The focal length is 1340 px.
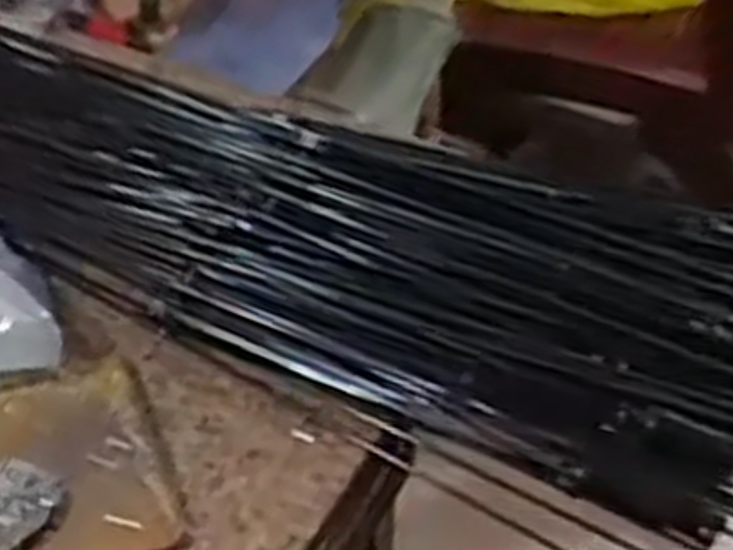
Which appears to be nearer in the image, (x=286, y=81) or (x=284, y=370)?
(x=284, y=370)

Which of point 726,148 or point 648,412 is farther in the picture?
point 726,148

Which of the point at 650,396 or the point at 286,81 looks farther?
the point at 286,81

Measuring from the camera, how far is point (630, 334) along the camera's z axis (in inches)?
25.17

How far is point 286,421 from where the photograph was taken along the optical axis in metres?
0.655

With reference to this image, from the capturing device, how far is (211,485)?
620 millimetres

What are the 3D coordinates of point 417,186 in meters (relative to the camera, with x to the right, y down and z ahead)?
(0.026, -0.045, 0.693)

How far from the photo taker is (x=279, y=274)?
26.38 inches

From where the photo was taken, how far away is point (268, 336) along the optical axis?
66.9 centimetres

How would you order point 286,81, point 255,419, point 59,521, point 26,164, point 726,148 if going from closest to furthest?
point 59,521, point 255,419, point 26,164, point 286,81, point 726,148

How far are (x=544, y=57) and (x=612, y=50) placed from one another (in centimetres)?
9.4

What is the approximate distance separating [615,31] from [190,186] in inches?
44.26

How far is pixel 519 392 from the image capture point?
24.64 inches

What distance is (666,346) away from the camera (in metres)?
0.637

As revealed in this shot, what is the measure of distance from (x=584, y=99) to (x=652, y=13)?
18.9 cm

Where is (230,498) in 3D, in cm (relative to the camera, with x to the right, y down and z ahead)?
(-6.3, 10.3, 61.3)

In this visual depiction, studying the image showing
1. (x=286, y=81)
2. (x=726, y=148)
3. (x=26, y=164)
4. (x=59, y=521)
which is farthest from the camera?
(x=726, y=148)

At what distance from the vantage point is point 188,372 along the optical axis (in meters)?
0.678

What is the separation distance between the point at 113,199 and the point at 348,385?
0.543 ft

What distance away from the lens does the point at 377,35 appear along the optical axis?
127.4 centimetres

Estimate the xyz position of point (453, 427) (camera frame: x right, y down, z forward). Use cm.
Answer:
(4.0, 7.1, 63.2)

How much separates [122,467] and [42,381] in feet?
0.234

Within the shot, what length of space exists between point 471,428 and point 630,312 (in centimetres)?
9.3
